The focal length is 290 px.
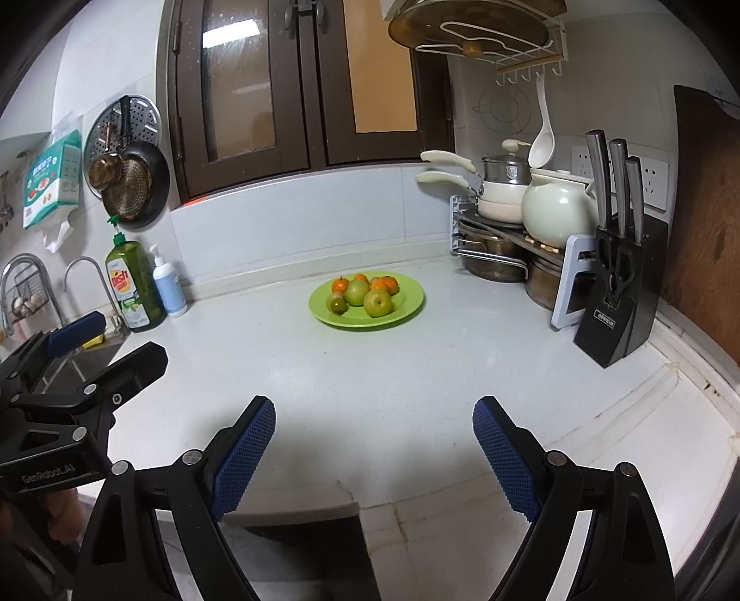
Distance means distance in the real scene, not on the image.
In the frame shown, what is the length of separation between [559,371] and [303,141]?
730mm

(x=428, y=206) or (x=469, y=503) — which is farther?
(x=428, y=206)

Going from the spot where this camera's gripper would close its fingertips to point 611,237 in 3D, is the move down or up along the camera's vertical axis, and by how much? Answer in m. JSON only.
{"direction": "up", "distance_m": 0.139}

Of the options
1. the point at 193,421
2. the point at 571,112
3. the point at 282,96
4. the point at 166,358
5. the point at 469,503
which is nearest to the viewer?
the point at 166,358

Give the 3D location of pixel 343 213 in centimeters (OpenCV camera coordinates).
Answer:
(-7.4, -25.2, 65.7)

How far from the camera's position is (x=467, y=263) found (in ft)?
2.086

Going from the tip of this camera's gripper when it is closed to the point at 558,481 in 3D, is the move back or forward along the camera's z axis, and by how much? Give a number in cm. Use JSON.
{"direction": "back", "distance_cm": 7.0}

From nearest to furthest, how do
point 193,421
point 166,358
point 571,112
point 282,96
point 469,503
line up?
point 166,358
point 469,503
point 193,421
point 571,112
point 282,96

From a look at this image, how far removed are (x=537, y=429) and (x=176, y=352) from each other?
1.999ft

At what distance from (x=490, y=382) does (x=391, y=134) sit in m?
0.640

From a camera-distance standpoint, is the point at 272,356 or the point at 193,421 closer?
the point at 193,421

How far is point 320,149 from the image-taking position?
24.46 inches

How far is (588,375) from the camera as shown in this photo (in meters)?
0.328

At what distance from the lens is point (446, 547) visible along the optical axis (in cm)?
18.1

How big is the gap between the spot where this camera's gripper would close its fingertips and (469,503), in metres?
0.185

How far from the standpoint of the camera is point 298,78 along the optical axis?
507 millimetres

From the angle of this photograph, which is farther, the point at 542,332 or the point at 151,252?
the point at 151,252

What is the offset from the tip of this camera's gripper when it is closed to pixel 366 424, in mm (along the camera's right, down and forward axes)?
(-9, 86, 184)

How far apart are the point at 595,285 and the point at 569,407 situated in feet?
0.633

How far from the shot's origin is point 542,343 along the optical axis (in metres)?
0.403

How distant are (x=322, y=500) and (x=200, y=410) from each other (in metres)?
0.228

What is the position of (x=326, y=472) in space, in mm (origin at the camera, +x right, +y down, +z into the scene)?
(-49, 159, 261)

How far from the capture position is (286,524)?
8.79 inches

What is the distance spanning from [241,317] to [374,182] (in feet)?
1.430

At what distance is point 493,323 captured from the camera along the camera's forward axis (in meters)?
0.463

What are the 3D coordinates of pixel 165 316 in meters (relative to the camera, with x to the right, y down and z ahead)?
(-0.540, -0.004, 0.599)

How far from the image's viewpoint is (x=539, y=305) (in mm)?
501
